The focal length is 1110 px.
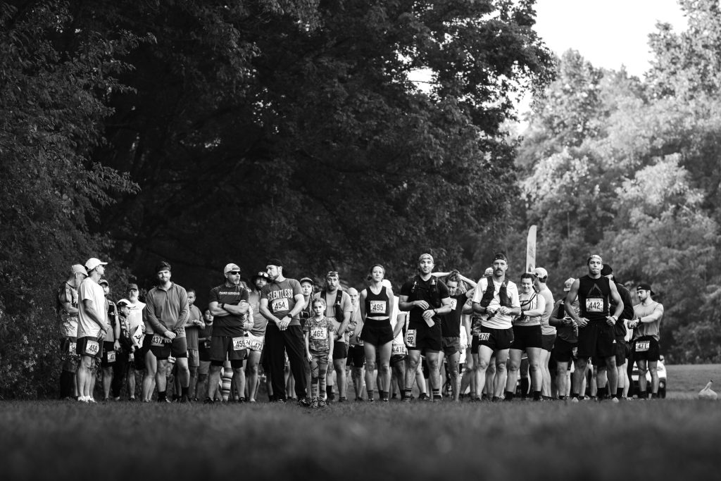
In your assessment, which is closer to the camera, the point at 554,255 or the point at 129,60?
the point at 129,60

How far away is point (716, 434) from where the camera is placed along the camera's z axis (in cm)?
648

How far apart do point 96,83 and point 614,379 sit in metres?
12.3

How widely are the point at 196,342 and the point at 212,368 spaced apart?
3690 millimetres

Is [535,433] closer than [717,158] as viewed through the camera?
Yes

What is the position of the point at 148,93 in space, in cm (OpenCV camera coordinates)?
(-556, -386, 2903)

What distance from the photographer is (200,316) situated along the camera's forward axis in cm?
2066

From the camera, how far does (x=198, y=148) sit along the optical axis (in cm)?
3228

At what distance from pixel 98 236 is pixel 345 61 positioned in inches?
308

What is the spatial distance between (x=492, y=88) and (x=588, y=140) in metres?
32.6

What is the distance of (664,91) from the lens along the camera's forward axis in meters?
59.5

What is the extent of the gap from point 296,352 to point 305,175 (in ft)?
50.0

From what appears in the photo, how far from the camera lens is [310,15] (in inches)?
958

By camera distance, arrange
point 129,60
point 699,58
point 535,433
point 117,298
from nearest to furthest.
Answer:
point 535,433, point 117,298, point 129,60, point 699,58

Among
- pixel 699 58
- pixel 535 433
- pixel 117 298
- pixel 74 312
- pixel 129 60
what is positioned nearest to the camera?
pixel 535 433

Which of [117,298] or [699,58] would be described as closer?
[117,298]

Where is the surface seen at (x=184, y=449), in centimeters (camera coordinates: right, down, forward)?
(-98, 116, 613)

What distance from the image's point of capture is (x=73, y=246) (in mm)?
21781

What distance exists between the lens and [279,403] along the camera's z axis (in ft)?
49.5

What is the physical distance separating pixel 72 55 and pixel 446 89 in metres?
10.6

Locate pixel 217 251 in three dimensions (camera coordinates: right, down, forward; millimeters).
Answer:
(-4136, 305, 31969)

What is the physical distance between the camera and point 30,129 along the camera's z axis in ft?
63.6

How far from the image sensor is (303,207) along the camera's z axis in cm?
3052
